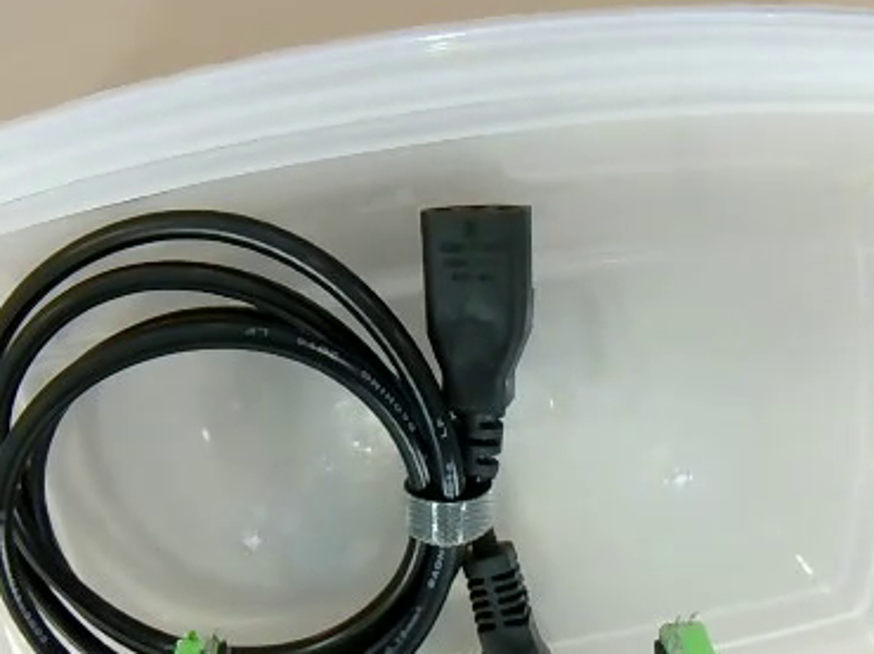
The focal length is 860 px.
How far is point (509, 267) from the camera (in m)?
0.173
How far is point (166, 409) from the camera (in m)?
0.212
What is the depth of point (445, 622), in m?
0.231
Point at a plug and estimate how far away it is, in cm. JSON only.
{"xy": [480, 298], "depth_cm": 17.5}
